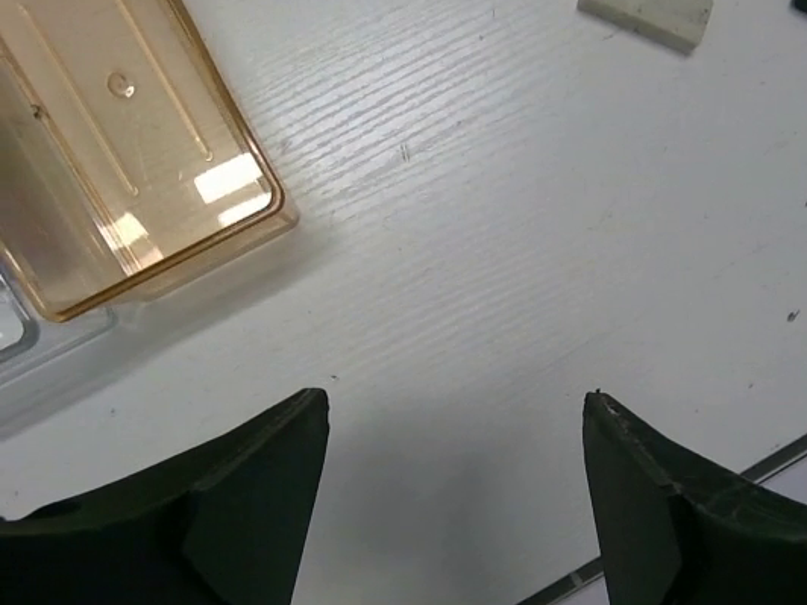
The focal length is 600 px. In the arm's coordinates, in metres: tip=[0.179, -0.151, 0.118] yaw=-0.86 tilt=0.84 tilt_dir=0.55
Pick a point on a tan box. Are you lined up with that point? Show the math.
Tan box: pixel (122, 135)
Where the gripper would land, going straight down: (417, 360)
Error right in the picture ≈ -0.115 m
Error up in the picture ≈ 0.090 m
Picture right, in the arm's axes = (cos(yaw), sin(yaw)) = (cos(-0.86), sin(-0.86)) = (0.652, -0.758)
Picture up, in the arm's axes = (-sin(yaw), cos(yaw)) = (0.758, 0.652)
Move = error right × picture right + error up × picture up = -0.115 × (0.652, -0.758) + 0.090 × (0.758, 0.652) = (-0.007, 0.146) m
Goal = tip + move = (0.179, -0.151) + (-0.007, 0.146) = (0.172, -0.005) m
Length of the move = √((-0.007)² + 0.146²) = 0.146 m
Lined up (within 0.02 m)? 0.146 ≥ 0.02, so no
